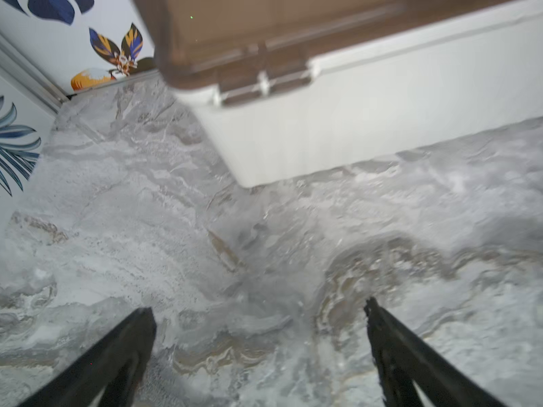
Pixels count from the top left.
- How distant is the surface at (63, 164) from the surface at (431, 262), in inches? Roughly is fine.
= 18
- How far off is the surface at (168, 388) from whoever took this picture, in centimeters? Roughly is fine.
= 19
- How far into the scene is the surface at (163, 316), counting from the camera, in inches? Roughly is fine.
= 8
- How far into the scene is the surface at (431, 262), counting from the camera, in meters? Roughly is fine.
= 0.20
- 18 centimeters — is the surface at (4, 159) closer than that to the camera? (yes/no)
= No.
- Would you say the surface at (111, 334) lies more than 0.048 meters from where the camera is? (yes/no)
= Yes.
